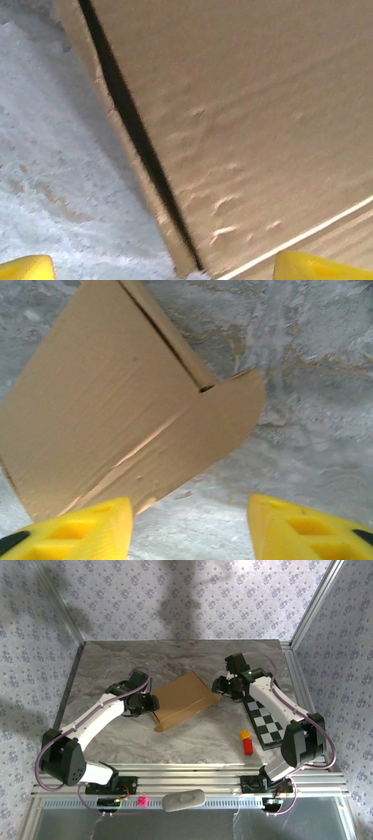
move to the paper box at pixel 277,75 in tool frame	Right by 4.7 centimeters, up by 2.7 centimeters and forward by 7.9 centimeters.
